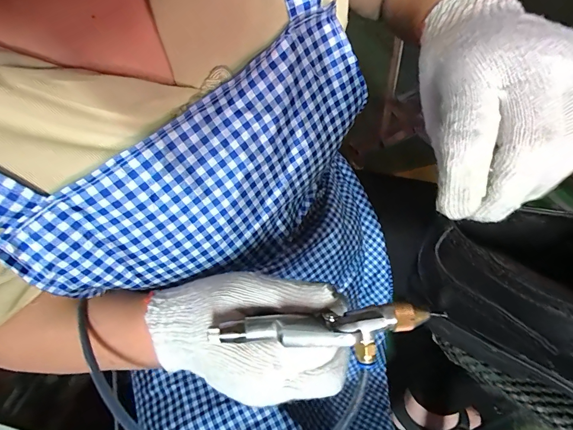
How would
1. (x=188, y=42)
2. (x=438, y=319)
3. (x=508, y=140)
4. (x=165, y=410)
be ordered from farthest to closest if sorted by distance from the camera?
1. (x=165, y=410)
2. (x=438, y=319)
3. (x=188, y=42)
4. (x=508, y=140)

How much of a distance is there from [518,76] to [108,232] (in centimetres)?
23.1

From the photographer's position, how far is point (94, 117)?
187 mm

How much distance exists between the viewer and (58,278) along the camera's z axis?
20.8 cm

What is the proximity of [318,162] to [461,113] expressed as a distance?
126 millimetres

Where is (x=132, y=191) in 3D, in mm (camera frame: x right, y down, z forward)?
(-90, -13, 198)

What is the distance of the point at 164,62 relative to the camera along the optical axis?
19.0 centimetres

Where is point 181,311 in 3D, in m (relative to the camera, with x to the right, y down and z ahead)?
(-0.068, 0.062, 0.220)

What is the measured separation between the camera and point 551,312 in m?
0.164

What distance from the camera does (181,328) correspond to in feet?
0.714

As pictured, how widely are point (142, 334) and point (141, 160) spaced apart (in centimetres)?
13.1

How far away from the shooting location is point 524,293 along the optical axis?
0.169 metres

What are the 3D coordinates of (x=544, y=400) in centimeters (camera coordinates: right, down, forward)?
(15.1, 10.8, 19.9)

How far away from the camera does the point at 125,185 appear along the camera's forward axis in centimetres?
19.6

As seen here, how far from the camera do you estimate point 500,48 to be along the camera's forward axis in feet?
0.528

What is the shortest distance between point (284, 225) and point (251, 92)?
0.115 m

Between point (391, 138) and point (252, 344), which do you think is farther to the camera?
point (391, 138)

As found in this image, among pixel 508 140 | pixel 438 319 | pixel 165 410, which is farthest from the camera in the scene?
pixel 165 410

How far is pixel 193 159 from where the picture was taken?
211mm

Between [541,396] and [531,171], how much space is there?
0.457 ft

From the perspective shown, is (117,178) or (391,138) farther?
(391,138)

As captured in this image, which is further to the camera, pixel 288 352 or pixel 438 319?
pixel 438 319
